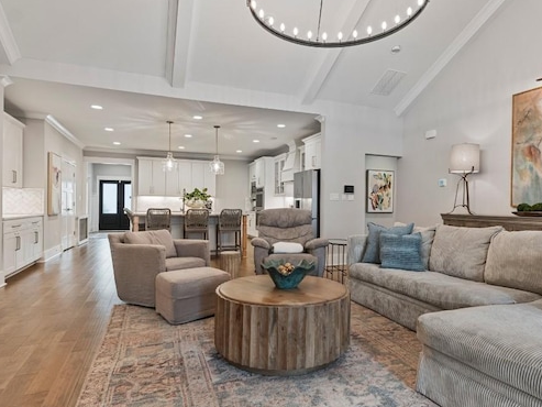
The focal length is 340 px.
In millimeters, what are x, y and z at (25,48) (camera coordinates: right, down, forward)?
(-2968, -1873, 4324)

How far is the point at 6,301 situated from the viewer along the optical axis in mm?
3772

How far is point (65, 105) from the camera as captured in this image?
562 centimetres

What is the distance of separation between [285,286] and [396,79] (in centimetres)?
442

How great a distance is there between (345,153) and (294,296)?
413 cm

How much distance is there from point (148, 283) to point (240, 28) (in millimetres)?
3158

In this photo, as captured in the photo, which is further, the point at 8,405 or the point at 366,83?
the point at 366,83

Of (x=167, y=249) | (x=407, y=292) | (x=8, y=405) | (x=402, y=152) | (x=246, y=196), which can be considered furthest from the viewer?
(x=246, y=196)

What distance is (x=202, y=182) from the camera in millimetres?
9930

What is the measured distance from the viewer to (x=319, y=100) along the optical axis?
576 centimetres

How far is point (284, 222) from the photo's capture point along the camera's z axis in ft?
16.2

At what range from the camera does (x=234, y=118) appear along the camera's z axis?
20.3ft

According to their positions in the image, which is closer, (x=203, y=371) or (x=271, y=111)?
(x=203, y=371)

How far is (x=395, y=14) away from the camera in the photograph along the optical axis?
4267 mm

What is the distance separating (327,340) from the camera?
2.13 meters

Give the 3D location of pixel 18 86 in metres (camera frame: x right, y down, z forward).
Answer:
(-3.41, -1.58, 4.81)

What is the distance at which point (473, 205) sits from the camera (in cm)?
487

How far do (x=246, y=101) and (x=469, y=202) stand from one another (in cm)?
369

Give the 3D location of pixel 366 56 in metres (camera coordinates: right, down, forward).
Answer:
(1.38, -2.10, 4.88)

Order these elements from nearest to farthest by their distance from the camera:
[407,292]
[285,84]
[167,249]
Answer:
[407,292], [167,249], [285,84]

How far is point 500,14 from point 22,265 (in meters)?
7.79

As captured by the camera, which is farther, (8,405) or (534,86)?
(534,86)

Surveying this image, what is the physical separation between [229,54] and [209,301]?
323cm
